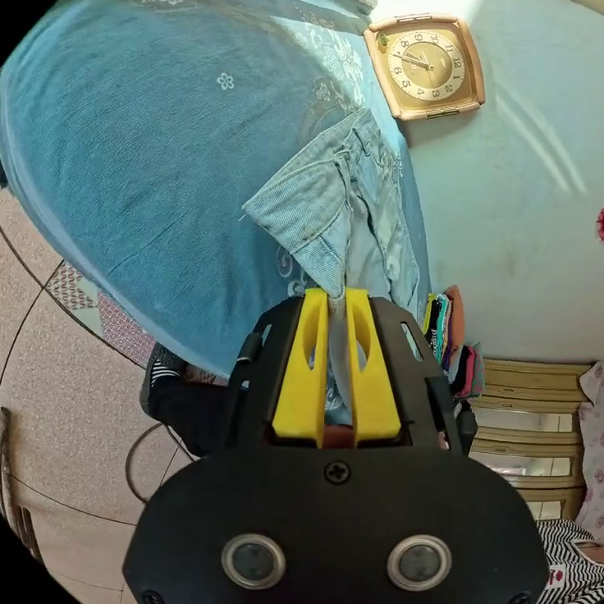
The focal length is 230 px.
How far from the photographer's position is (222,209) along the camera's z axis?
0.308 metres

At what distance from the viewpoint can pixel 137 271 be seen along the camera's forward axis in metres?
0.237

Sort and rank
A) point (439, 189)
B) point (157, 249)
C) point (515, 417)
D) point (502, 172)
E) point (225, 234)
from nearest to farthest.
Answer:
point (157, 249) → point (225, 234) → point (502, 172) → point (439, 189) → point (515, 417)

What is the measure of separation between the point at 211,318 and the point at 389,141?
1.036 meters

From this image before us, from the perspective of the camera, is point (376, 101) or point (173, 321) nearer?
point (173, 321)

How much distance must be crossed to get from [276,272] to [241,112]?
0.286 m

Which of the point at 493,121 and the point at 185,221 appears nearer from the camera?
the point at 185,221

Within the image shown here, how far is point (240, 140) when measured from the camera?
31.1 centimetres

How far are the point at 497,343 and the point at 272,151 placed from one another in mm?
2635

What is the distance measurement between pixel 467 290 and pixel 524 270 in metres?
0.508

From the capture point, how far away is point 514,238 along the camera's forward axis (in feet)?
3.466

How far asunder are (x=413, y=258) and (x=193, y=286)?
45.64 inches

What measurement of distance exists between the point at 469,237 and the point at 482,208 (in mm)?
242

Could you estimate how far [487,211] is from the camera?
1.064 meters

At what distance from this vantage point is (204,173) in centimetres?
27.6

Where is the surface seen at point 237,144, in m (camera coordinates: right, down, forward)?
(-0.110, -0.245, 0.310)

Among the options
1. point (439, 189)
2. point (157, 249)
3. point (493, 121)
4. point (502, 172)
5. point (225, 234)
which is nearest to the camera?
point (157, 249)

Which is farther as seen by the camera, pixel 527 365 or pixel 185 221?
pixel 527 365

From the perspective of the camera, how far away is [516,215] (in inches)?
37.66

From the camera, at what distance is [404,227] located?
100.8 cm

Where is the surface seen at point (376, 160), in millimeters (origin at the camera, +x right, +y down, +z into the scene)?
(237, -484, 668)

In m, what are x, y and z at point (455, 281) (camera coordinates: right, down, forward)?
(1.217, -0.169, 1.573)

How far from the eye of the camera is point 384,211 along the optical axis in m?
0.798
